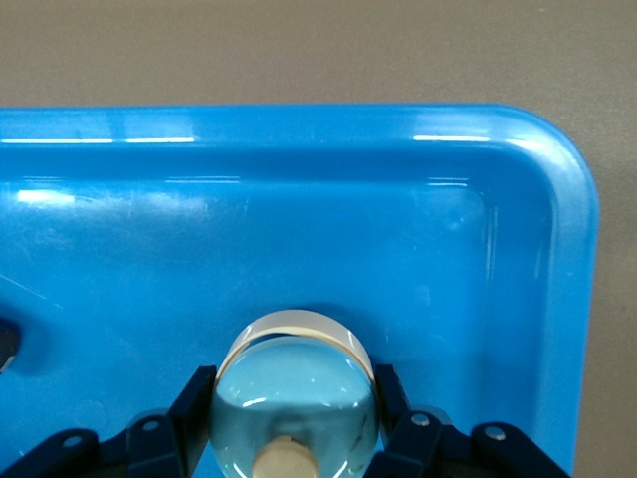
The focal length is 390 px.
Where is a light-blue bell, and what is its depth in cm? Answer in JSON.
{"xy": [294, 398], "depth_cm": 11.6}
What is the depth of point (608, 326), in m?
0.154
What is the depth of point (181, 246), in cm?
16.2
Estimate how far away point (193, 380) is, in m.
0.141
